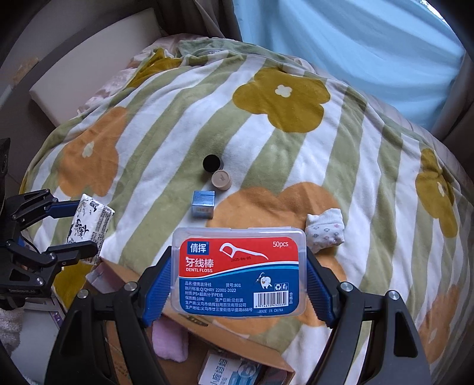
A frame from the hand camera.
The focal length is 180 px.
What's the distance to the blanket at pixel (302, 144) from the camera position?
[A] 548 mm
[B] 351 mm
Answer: [B] 351 mm
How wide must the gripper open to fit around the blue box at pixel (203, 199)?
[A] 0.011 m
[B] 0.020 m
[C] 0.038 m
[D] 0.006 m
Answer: [C] 0.038 m
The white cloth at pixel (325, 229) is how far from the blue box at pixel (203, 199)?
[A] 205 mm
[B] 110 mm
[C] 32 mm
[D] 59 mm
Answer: [A] 205 mm
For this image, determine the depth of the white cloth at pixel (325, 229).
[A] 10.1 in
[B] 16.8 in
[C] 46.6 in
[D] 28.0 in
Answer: [A] 10.1 in
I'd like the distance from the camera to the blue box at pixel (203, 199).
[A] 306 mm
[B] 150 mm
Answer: [A] 306 mm
